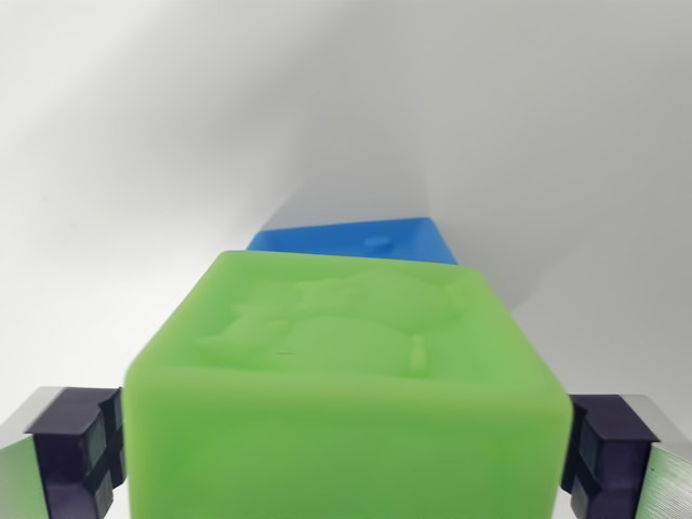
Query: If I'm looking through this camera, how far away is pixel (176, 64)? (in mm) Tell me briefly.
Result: Pixel (176, 64) sits 151 mm from the camera.
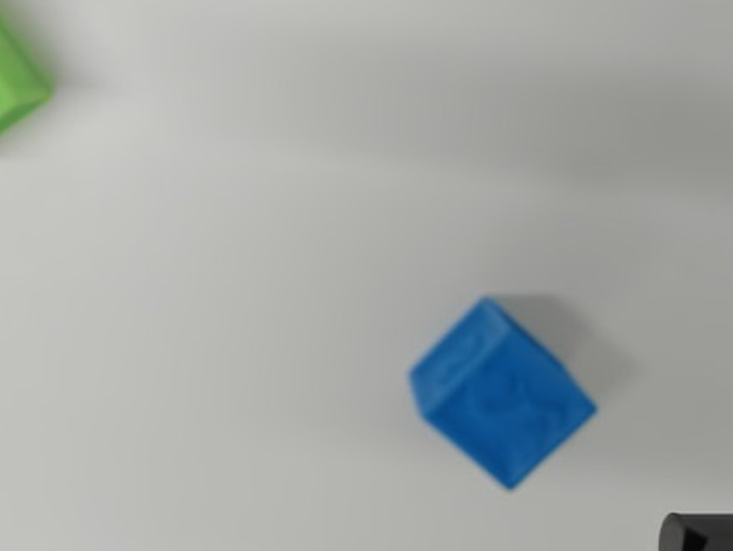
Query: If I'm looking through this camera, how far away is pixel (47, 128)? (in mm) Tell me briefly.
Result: Pixel (47, 128) sits 381 mm from the camera.
